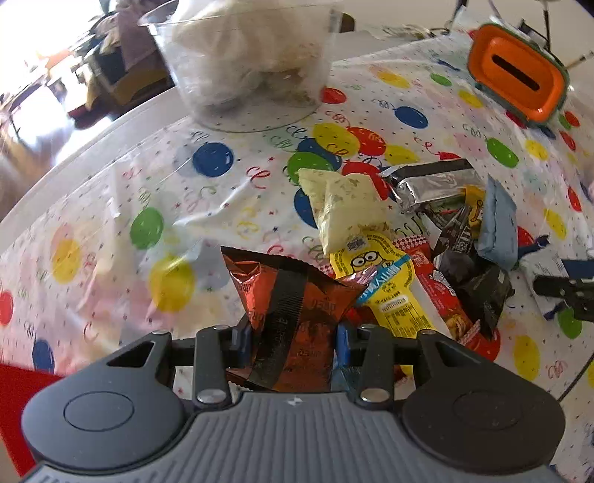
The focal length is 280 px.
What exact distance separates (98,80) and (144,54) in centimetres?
32.5

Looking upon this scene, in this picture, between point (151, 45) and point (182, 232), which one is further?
point (151, 45)

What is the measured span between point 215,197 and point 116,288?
4.78 inches

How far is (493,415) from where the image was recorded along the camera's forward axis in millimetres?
43

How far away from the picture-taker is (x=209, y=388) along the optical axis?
64mm

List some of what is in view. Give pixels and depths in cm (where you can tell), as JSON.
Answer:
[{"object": "pale yellow packet", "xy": [345, 208], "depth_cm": 18.2}, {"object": "yellow cartoon packet", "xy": [382, 279], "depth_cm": 16.6}, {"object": "red-brown foil packet", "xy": [282, 294], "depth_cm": 12.7}, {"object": "clear plastic tub", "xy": [252, 62]}, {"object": "balloon-print tablecloth", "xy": [222, 193], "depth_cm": 24.6}, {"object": "silver packet", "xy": [430, 185], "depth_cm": 22.8}]

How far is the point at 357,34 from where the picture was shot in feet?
1.488

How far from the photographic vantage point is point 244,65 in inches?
9.25

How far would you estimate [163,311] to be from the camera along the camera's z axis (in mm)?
196

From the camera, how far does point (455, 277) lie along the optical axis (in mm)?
181

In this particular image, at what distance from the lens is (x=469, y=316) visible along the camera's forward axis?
0.168m

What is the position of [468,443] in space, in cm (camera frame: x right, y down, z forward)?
(3.6, 4.0, 3.8)

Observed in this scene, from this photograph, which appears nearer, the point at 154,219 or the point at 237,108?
the point at 154,219

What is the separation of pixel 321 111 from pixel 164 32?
201 millimetres

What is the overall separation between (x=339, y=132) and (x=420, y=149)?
0.093 m

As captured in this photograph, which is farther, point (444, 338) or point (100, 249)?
point (100, 249)

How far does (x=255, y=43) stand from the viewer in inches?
7.75

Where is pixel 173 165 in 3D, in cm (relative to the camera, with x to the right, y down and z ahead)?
(-12.7, -8.6, 26.5)
